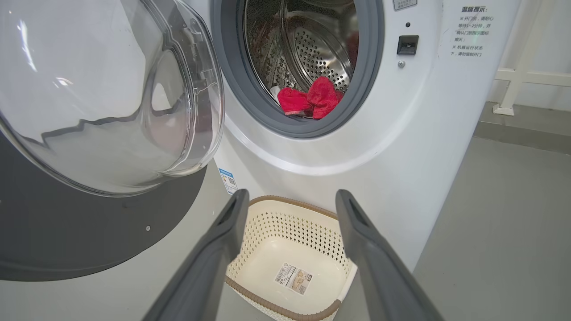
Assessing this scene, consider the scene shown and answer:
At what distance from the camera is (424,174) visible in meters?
0.322

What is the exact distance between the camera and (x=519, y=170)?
2.361 ft

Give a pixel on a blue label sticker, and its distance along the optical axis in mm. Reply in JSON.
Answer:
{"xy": [229, 178], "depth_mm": 704}

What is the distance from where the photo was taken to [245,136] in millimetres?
550

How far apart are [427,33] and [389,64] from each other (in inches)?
2.07

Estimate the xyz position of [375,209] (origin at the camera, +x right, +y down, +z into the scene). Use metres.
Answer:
(0.174, 0.058, 0.419)

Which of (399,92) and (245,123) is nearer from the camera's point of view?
(399,92)

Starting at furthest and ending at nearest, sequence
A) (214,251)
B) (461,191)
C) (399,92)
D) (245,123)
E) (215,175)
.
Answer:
(215,175), (461,191), (245,123), (399,92), (214,251)

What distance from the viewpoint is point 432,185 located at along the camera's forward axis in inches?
12.81

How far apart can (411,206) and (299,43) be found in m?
0.606

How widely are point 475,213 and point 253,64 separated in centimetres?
72.9

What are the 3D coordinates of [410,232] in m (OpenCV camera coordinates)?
(0.234, 0.099, 0.402)

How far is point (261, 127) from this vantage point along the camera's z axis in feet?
1.660

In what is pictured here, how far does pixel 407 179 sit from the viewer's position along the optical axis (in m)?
0.345

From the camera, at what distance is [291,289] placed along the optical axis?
1.681ft

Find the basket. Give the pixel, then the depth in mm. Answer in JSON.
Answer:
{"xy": [290, 203], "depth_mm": 546}

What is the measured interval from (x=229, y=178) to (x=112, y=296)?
1.437ft

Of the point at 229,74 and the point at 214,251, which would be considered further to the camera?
the point at 229,74

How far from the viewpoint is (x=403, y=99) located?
11.69 inches
